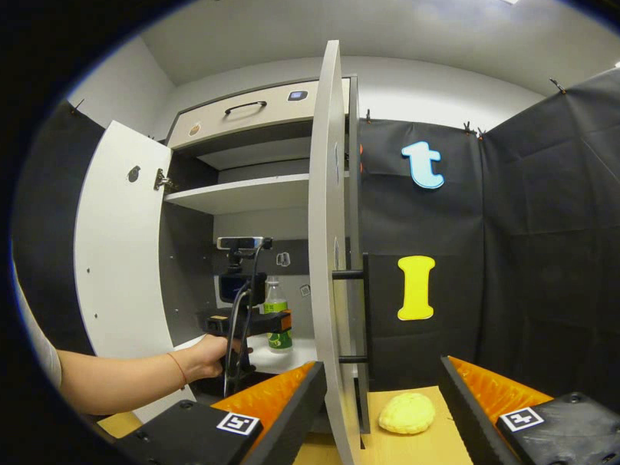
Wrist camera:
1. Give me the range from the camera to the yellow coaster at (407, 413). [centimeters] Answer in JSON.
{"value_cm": 47.0}
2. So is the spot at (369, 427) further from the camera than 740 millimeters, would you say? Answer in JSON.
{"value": false}
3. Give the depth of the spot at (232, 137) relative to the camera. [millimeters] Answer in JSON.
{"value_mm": 588}
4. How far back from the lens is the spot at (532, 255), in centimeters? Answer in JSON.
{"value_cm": 64.2}
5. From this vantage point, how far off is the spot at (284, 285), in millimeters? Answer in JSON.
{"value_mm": 783}
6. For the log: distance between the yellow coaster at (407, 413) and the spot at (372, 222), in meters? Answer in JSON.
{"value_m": 0.835}
